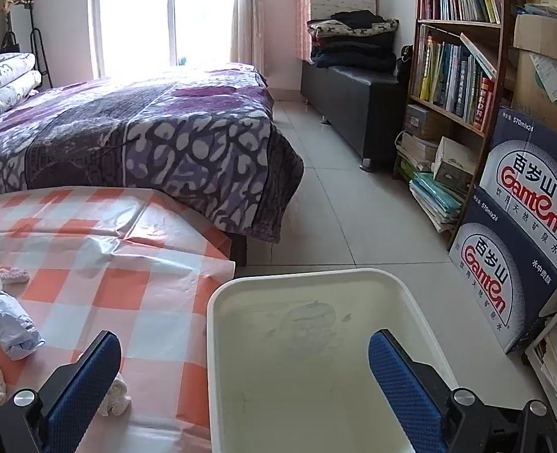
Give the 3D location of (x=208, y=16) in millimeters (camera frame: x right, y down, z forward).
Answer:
(-524, -1761, 2052)

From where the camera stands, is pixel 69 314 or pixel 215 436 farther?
pixel 69 314

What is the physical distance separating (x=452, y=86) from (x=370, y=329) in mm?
876

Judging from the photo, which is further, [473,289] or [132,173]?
[473,289]

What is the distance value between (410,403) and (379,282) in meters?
0.289

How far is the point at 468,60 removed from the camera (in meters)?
0.691

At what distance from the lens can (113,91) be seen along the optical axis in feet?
3.081

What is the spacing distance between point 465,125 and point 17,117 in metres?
1.599

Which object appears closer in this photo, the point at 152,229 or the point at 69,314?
the point at 69,314

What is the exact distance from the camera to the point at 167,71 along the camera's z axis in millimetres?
1438

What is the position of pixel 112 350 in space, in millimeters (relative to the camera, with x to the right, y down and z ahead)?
(-58, 44, 91)

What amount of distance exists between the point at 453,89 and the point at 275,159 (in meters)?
0.710

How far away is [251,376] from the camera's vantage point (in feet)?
1.382

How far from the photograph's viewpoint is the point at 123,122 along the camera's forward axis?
1.774 ft

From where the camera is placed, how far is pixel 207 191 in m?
0.541

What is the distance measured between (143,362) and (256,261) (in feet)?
1.731

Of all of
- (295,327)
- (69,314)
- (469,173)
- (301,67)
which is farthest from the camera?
(301,67)

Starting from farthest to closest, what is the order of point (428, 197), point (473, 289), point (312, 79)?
1. point (312, 79)
2. point (428, 197)
3. point (473, 289)

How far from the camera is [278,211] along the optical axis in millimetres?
600

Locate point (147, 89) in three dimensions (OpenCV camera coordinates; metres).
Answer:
(-0.409, -0.452, 0.852)

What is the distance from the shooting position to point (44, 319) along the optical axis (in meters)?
0.248

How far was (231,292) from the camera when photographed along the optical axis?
1.042ft

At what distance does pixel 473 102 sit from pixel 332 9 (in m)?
1.392
